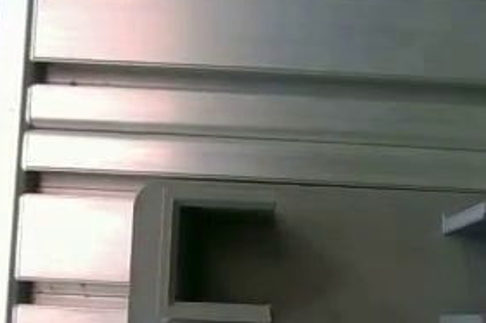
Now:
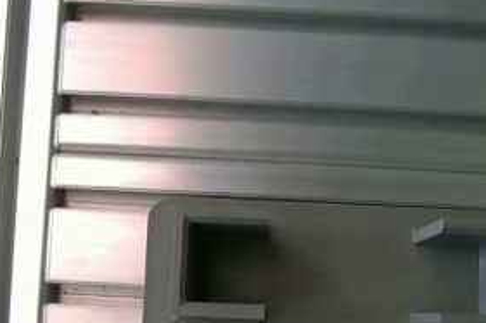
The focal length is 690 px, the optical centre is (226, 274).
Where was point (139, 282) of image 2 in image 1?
[123, 279]
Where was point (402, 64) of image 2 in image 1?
[427, 27]
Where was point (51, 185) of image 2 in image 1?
[22, 167]
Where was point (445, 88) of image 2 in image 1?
[477, 55]
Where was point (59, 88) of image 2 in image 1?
[32, 56]
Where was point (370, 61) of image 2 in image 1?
[391, 23]
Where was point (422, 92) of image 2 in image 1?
[451, 59]
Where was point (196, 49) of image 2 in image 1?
[189, 10]
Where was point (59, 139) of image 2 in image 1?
[32, 114]
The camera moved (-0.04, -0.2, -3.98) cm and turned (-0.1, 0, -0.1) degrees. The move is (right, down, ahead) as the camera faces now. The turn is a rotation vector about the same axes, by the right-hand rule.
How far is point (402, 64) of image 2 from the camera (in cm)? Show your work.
In image 1: (427, 27)
Lens distortion: small
With the camera's turn undone = (427, 27) rotated by (0.1, 0, 0.1) degrees = (428, 26)
Shift in y = 26 - 64 = -38 px
Pixels from centre = 26 - 274 = -248 px
Depth = (focal length * move down - pixels from centre * move ahead) / shift = (690 * (-0.2) - (-248) * (-3.98)) / (-38) = (-138 - 987.04) / (-38) = -1125.04 / (-38) = 29.6 cm
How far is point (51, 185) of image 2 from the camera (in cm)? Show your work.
In image 1: (22, 167)
Lens distortion: small
With the camera's turn undone = (22, 167) rotated by (0.1, 0, 0.1) degrees = (22, 165)
Shift in x = 22 - 51 = -29 px
Pixels from centre = 22 - 226 = -204 px
Depth = (focal length * move right - pixels from centre * move ahead) / shift = (690 * (-0.04) - (-204) * (-3.98)) / (-29) = (-27.6 - 811.92) / (-29) = -839.52 / (-29) = 28.9 cm
